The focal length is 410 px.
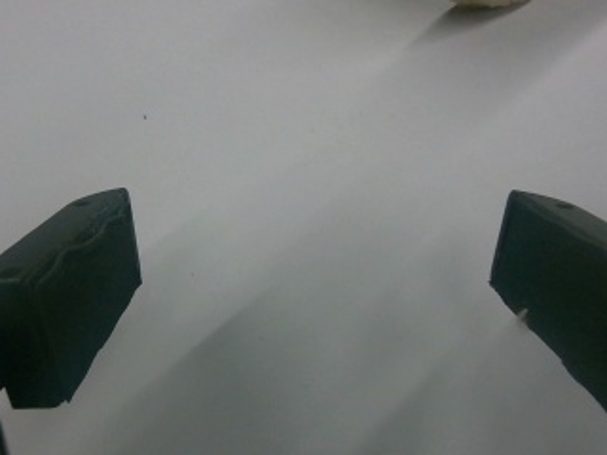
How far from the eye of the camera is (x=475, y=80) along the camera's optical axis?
174 mm

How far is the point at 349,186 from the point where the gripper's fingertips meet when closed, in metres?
0.04

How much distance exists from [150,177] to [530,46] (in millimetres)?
173

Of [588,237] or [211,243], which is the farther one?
[211,243]

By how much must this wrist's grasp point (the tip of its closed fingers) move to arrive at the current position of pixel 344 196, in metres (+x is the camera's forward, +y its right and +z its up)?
(0.034, 0.013, 0.006)

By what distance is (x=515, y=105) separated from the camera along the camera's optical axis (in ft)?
0.54

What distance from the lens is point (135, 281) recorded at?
3.59 inches

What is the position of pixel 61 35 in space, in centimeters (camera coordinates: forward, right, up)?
(20.7, -12.5, 10.0)

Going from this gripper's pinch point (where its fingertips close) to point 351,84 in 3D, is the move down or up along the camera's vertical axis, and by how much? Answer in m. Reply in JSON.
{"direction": "up", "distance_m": 0.056}

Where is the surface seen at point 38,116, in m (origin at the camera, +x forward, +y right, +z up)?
(0.171, -0.113, 0.048)

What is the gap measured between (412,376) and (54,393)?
0.268 ft

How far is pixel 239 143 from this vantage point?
0.16 m

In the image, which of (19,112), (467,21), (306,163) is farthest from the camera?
(467,21)

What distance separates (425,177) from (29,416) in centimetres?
13.6

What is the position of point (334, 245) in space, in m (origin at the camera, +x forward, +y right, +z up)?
(0.130, 0.010, -0.006)

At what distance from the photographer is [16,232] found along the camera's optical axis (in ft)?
0.45

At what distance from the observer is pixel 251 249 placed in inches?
5.15

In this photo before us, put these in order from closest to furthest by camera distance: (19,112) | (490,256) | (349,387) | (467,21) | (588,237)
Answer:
(588,237) → (349,387) → (490,256) → (19,112) → (467,21)

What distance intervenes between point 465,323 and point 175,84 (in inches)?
5.92

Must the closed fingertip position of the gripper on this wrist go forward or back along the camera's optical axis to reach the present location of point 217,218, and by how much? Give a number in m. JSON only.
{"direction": "forward", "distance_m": 0.030}

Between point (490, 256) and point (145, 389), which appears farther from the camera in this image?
point (490, 256)

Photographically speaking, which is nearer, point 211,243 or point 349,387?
point 349,387

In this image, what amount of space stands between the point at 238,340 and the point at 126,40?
16.8 centimetres

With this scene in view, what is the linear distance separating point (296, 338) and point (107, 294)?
0.173 ft

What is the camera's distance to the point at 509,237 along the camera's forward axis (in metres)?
0.09

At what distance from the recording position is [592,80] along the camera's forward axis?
0.17 metres

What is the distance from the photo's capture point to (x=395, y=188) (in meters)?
0.14
